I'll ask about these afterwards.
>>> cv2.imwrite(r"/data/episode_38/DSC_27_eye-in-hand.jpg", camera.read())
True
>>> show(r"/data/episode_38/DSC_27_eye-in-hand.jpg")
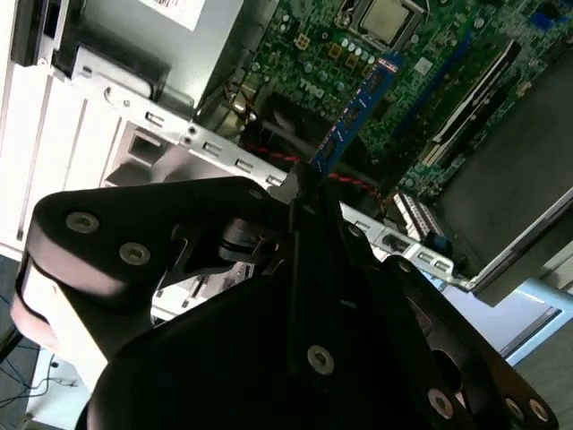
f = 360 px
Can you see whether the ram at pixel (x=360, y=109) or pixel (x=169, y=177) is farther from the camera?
pixel (x=169, y=177)
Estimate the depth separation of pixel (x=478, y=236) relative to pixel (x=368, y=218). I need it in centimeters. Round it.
8 cm
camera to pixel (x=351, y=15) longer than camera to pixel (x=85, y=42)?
yes
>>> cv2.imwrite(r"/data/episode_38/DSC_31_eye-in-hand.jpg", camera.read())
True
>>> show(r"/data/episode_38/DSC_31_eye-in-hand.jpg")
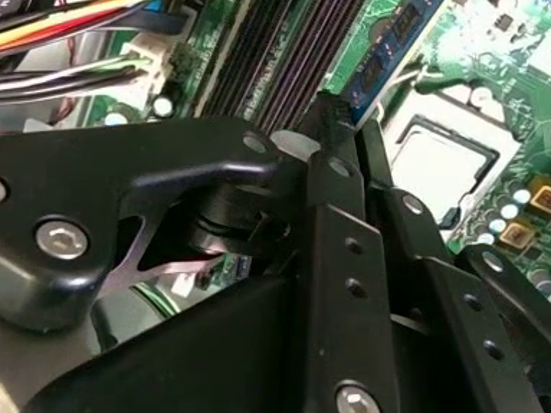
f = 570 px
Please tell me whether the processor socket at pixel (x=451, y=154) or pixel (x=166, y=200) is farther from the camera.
the processor socket at pixel (x=451, y=154)
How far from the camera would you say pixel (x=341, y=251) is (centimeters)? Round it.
9 cm
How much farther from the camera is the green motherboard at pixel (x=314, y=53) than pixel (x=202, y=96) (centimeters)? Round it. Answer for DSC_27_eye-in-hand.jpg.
11 cm
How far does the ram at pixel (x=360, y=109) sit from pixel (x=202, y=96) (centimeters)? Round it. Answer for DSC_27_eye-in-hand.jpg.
11 cm
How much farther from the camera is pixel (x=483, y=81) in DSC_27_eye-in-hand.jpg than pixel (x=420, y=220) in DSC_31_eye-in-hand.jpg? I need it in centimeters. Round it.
15 cm
